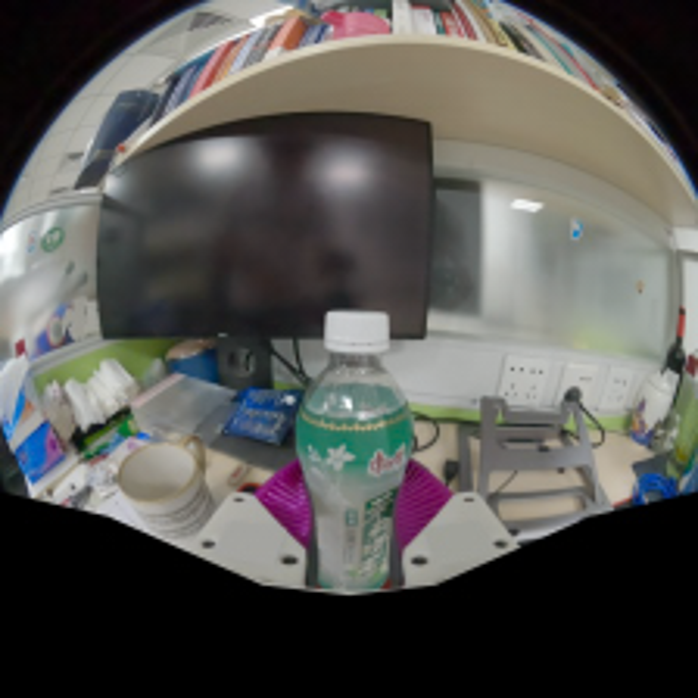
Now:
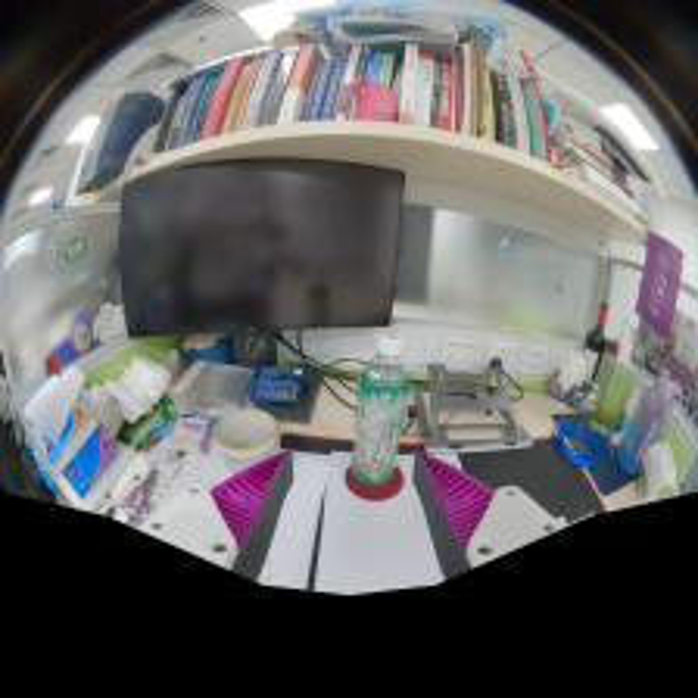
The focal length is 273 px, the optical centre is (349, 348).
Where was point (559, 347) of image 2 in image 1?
[642, 370]
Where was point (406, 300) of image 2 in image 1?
[455, 309]
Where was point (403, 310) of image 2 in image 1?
[447, 319]
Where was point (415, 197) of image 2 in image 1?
[453, 163]
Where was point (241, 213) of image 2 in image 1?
[216, 184]
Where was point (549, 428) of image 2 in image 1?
[631, 484]
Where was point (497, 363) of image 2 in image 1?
[574, 394]
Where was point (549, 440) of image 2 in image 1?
[630, 501]
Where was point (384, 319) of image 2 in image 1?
[418, 330]
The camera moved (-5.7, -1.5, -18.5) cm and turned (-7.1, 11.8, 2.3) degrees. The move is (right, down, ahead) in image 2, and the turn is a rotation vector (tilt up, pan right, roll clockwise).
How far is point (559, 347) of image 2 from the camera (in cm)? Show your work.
In image 1: (642, 370)
Lens distortion: too large to triangulate
Depth ≈ 56.9 cm
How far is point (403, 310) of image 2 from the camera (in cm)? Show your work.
In image 1: (447, 319)
Lens distortion: small
Corrected for the turn = (447, 319) rotated by (7.1, -11.8, -2.3) degrees = (387, 284)
Parallax in y = 284 - 310 = -26 px
Pixels from centre = 284 - 348 = -64 px
Depth = (focal length · move down - pixels from centre · move ahead) / parallax = (273 · (-1.5) - (-64) · (-18.5)) / (-26) = (-409.5 - 1184) / (-26) = -1593.5 / (-26) = 61.3 cm
